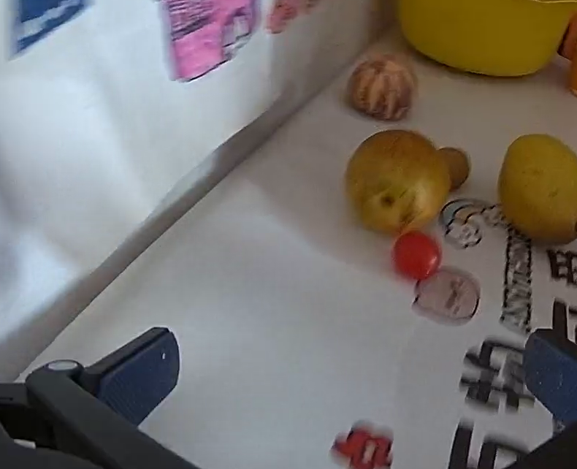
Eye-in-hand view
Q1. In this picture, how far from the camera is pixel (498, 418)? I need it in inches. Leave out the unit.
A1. 7.6

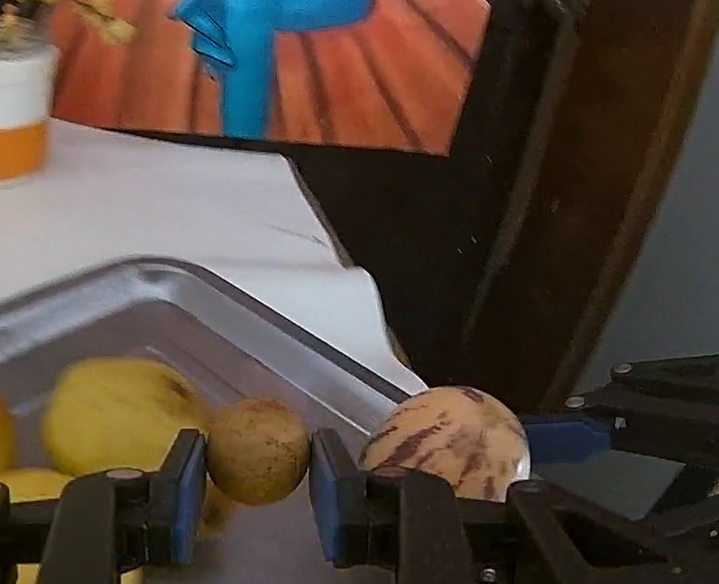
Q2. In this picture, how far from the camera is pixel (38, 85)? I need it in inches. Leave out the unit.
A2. 14.4

